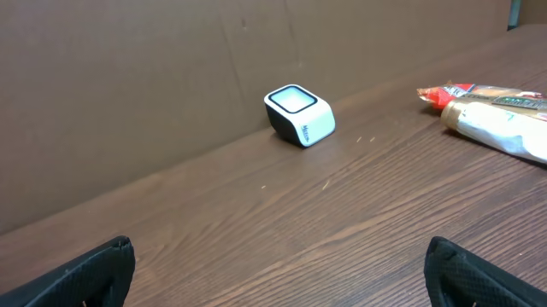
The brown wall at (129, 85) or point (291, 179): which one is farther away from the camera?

the brown wall at (129, 85)

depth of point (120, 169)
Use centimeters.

59 centimeters

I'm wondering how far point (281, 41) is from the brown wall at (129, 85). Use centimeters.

32 centimeters

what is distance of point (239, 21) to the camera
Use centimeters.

56 centimeters

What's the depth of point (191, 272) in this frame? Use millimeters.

332 millimeters

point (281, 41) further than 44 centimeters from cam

yes

